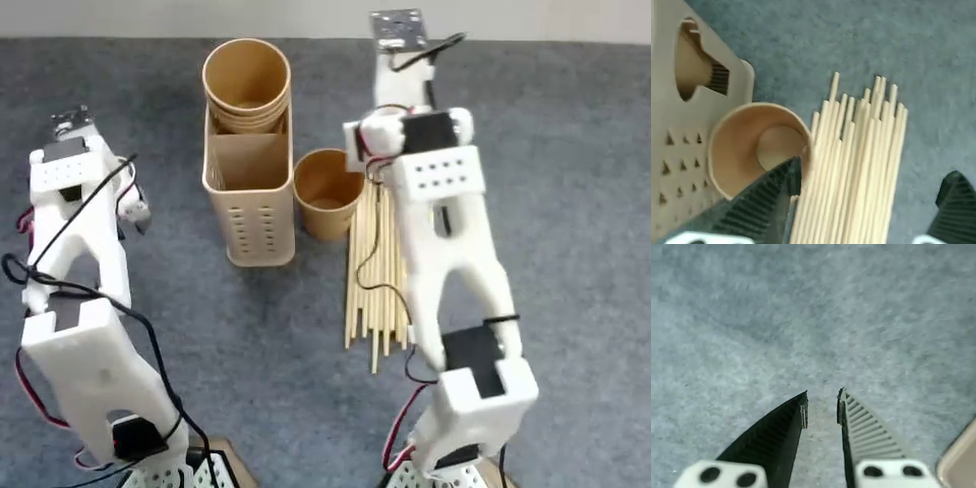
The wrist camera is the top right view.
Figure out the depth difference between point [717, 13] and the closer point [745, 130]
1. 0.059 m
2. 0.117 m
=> 1
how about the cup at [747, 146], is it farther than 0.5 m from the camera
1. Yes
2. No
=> 2
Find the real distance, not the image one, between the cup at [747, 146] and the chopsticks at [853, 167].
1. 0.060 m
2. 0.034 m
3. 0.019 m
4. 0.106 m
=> 4
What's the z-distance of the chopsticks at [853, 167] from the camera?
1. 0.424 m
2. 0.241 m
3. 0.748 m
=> 2
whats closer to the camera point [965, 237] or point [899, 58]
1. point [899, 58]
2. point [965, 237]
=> 2
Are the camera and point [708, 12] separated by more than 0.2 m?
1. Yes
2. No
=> 1
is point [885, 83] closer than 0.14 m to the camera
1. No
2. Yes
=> 1
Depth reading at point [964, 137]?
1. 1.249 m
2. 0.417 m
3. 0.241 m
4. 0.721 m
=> 3
